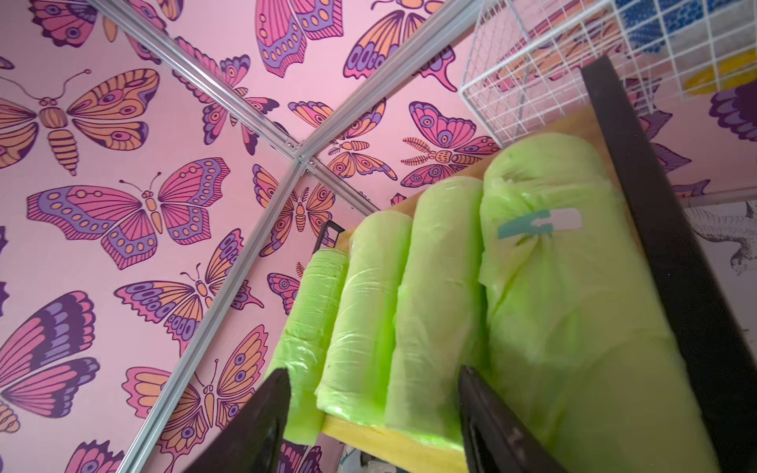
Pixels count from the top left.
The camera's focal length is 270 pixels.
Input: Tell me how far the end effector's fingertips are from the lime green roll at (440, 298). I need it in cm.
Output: The fingertips are 4.2 cm from the lime green roll at (440, 298).
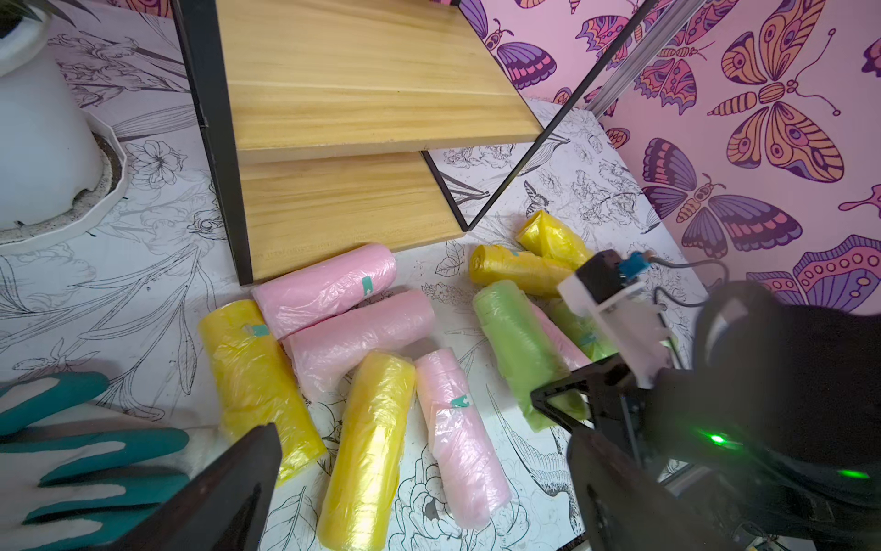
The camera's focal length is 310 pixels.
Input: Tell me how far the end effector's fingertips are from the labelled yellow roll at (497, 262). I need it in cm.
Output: The fingertips are 31.6 cm from the labelled yellow roll at (497, 262).
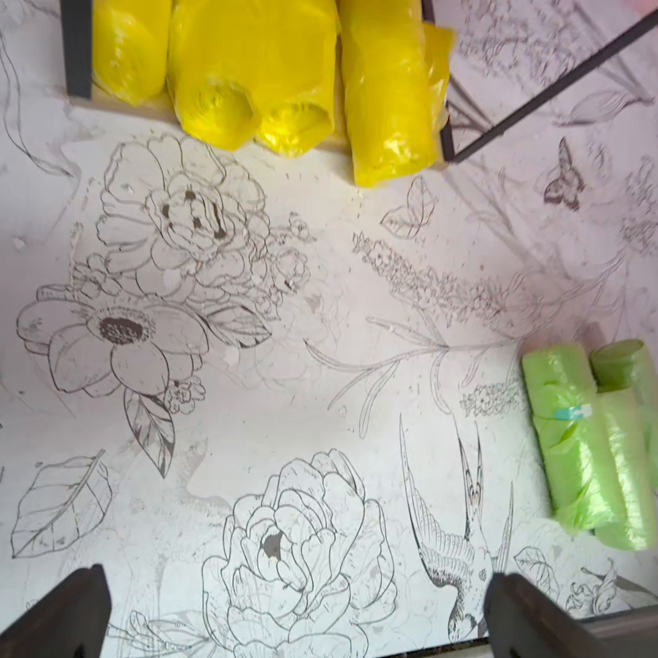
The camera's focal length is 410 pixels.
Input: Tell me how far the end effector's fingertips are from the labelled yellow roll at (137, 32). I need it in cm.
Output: The fingertips are 24.2 cm from the labelled yellow roll at (137, 32).
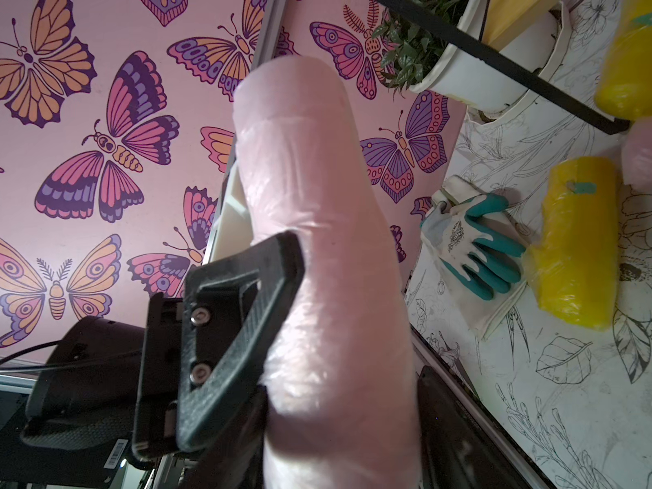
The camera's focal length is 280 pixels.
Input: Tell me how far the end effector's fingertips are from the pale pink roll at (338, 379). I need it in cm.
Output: The fingertips are 3.0 cm from the pale pink roll at (338, 379).
